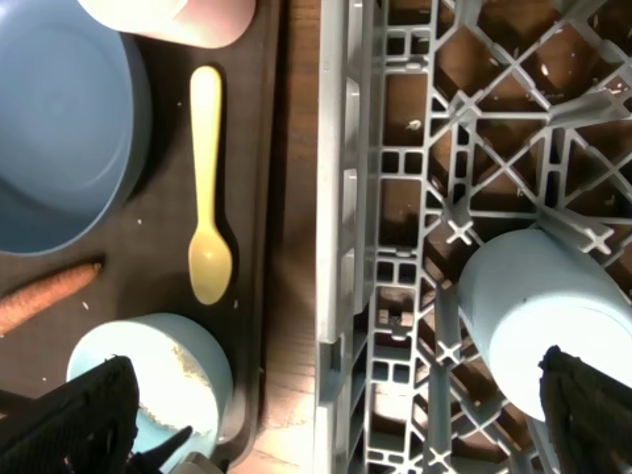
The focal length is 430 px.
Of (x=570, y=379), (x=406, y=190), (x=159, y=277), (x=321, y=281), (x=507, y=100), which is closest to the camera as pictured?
(x=570, y=379)

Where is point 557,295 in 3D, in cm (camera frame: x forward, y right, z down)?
(15.7, 9.1, 2.2)

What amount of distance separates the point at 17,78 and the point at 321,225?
28.8 centimetres

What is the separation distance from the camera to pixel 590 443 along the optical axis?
80 mm

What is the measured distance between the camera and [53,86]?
316mm

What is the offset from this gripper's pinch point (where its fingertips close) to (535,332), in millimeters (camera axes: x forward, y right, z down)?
(64, 80, 2)

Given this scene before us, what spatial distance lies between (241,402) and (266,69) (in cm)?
23.9

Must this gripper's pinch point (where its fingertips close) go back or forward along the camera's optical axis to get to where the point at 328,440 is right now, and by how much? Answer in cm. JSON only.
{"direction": "forward", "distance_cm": 10.5}

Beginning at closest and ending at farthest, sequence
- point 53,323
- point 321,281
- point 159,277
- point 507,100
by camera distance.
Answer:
point 321,281, point 507,100, point 159,277, point 53,323

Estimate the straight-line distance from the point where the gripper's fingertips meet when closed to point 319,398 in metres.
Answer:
0.111

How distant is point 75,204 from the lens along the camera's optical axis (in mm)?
324

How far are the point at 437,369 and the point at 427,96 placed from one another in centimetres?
16.7

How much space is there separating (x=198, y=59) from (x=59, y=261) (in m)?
0.197

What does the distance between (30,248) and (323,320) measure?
229 mm

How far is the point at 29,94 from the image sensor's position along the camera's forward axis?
32.2cm

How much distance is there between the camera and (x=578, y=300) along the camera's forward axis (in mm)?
153

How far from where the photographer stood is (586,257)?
7.91 inches

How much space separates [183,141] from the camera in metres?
0.299

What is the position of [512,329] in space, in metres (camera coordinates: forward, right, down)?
(0.161, 0.076, 0.036)

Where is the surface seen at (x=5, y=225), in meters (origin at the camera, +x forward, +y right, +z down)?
(0.317, -0.226, -0.008)

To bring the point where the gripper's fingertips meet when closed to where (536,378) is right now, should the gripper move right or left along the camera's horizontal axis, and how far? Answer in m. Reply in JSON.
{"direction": "right", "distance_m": 0.082}

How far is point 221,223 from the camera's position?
0.991 ft

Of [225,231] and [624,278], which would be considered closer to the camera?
[624,278]

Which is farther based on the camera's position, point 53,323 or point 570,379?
point 53,323

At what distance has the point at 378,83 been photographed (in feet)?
0.760

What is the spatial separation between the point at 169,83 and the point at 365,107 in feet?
0.515

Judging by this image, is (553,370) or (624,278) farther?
(624,278)
